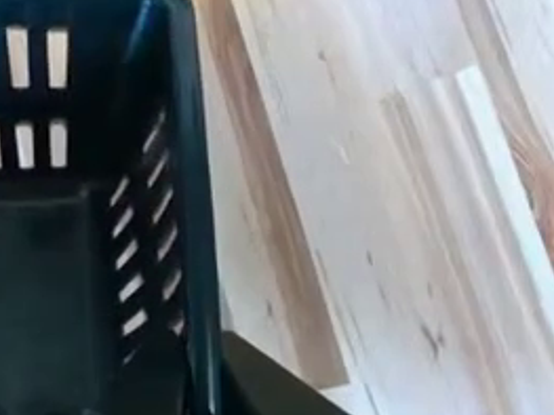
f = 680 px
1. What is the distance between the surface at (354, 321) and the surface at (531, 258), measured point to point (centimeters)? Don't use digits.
Seven centimetres
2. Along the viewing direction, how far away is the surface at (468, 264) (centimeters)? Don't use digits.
Thirty centimetres
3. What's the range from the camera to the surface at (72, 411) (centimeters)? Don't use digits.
Sixteen centimetres
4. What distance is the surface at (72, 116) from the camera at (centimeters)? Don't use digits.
Fifteen centimetres
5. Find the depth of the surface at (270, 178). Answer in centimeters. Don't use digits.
Thirty-two centimetres
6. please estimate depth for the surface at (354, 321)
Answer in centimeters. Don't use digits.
Thirty-one centimetres
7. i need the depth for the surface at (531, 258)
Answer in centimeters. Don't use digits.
Twenty-nine centimetres
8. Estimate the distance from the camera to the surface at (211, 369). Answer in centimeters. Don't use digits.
Nine centimetres
